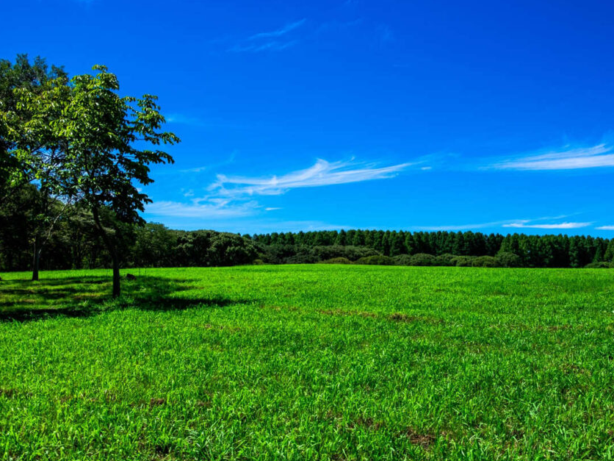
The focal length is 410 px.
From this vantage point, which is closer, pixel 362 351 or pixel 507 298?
pixel 362 351

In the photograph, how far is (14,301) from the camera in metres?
18.7

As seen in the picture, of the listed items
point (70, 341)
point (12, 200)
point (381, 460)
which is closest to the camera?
point (381, 460)

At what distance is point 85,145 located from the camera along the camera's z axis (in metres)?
16.6

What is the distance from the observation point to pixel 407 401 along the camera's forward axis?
5119mm

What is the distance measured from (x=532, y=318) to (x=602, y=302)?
5.61 m

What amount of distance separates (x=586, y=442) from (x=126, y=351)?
7.49 m

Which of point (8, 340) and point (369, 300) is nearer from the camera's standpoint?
point (8, 340)

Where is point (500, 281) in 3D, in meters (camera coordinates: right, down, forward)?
(10.73, 2.86, 22.31)

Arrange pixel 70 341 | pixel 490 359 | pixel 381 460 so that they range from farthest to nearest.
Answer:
pixel 70 341 → pixel 490 359 → pixel 381 460

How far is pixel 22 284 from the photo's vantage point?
26.3m

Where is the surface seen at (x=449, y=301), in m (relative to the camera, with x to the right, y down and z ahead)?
(5.59, 2.76, 15.84)

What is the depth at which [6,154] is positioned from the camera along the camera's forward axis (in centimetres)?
1623

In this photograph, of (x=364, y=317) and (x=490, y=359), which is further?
(x=364, y=317)

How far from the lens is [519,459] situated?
3.85 metres

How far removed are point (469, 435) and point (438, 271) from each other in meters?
29.0

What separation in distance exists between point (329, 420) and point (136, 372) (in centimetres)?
349

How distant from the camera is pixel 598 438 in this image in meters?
4.24

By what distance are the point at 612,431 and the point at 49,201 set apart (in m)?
33.5

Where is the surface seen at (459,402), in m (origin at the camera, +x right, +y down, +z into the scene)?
(1.94, 2.19, 5.15)

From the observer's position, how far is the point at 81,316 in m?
13.8

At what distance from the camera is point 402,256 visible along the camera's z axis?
249 ft

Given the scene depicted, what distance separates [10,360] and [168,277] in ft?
77.4
